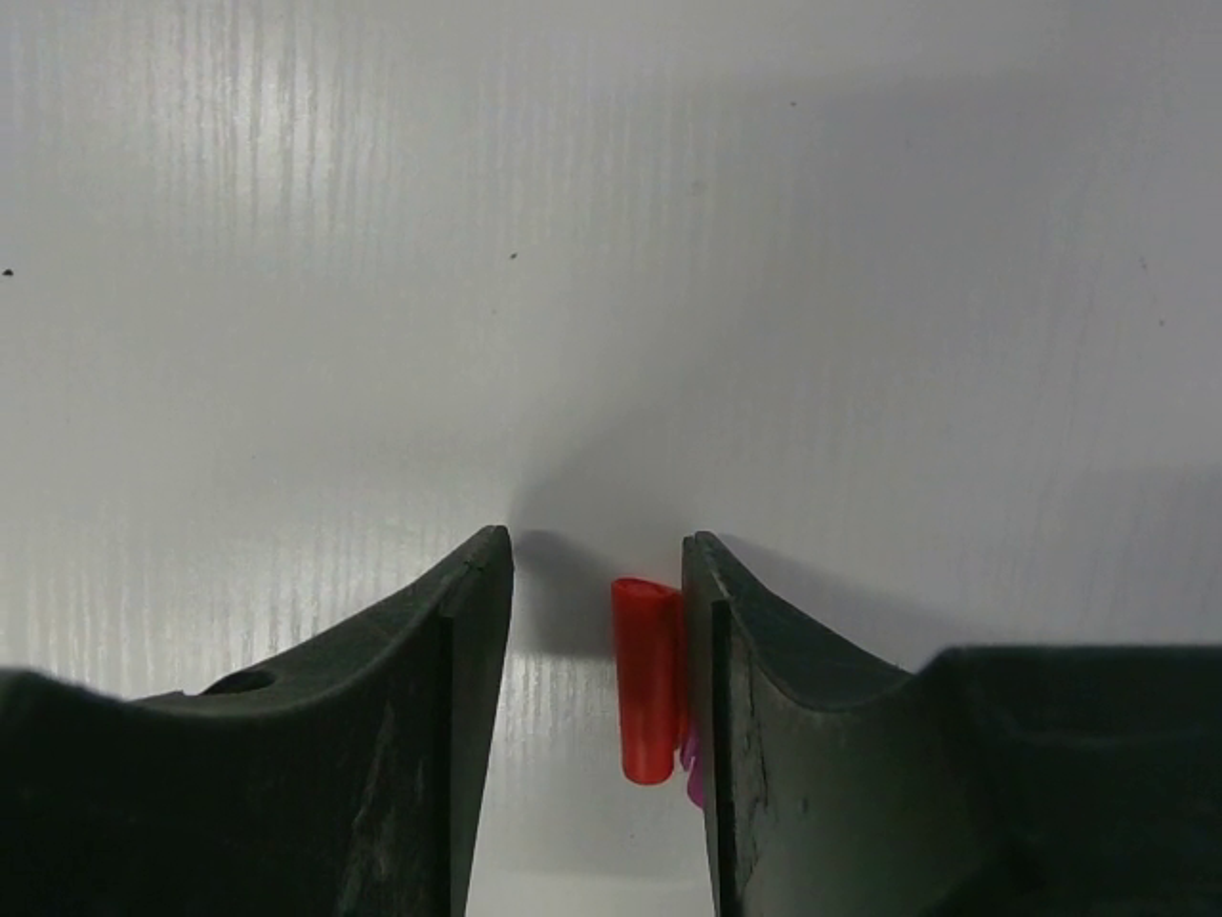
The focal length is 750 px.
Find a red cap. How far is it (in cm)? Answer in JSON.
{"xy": [652, 654], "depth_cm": 15.1}
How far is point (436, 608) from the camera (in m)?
0.100
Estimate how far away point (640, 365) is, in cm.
14.8
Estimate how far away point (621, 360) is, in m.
0.148
